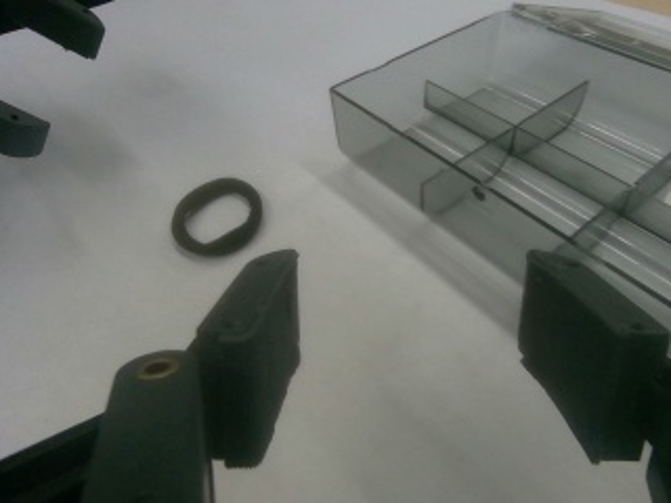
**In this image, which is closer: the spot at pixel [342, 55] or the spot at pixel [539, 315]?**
The spot at pixel [539, 315] is closer to the camera.

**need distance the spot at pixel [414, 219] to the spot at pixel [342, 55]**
~6.8 inches

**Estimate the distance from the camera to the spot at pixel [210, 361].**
Estimated at 2.7 inches.

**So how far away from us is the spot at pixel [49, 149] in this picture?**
11.3 inches from the camera.

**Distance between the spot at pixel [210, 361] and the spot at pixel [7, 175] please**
About 10.8 inches apart.

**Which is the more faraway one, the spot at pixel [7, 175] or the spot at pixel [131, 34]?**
The more distant is the spot at pixel [131, 34].

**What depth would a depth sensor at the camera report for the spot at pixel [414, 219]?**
About 8.4 inches from the camera.

